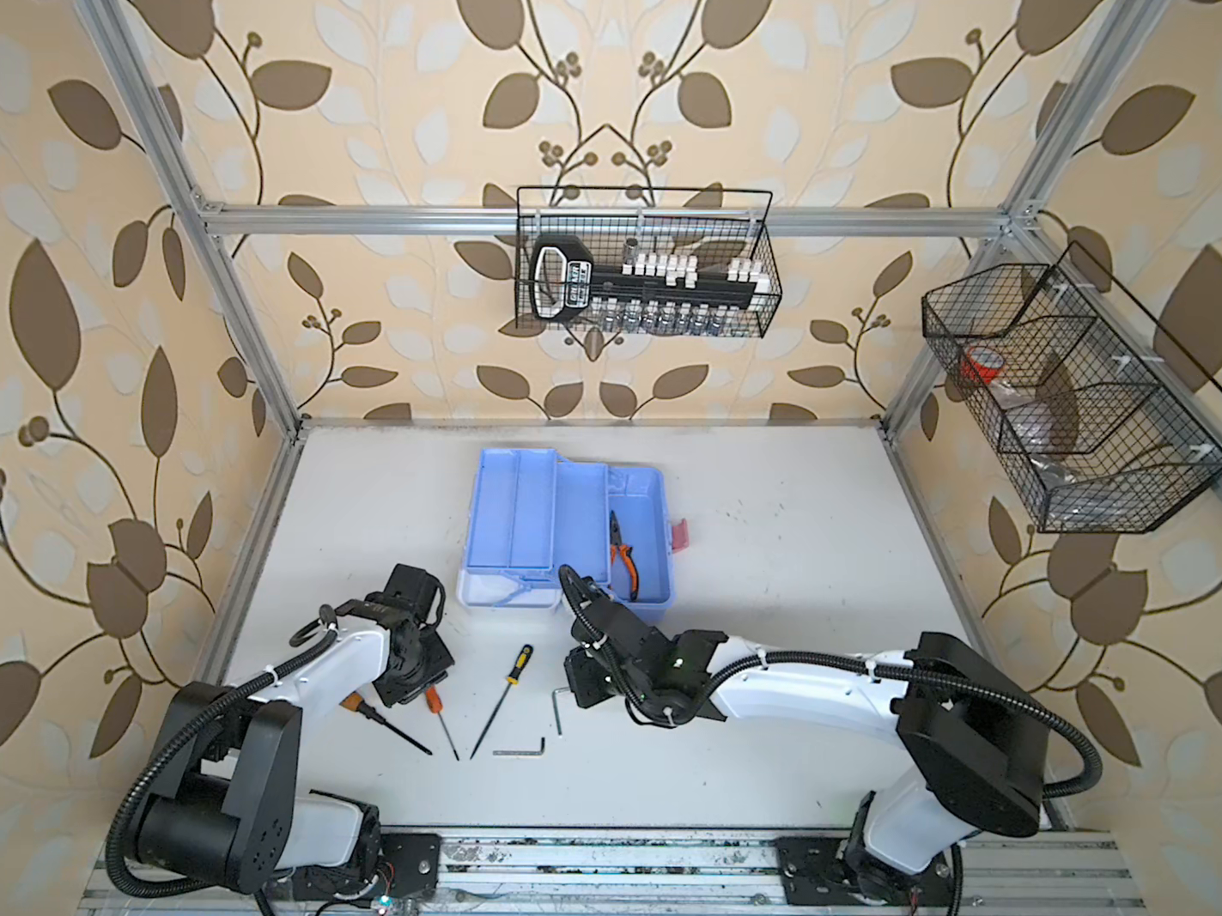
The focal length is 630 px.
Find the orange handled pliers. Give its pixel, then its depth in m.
(617, 549), 1.032 m
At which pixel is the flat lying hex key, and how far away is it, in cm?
(540, 752), 84.2 cm
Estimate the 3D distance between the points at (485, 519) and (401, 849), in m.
0.440
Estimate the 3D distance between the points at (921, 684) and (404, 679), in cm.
54.8
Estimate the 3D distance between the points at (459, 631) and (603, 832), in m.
0.339
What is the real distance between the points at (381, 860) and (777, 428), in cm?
97.8
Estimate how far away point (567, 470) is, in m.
1.045
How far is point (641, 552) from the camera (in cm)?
103.9
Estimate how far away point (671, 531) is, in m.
0.985
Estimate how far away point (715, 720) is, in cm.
61.5
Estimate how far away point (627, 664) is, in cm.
65.3
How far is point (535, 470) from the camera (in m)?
1.005
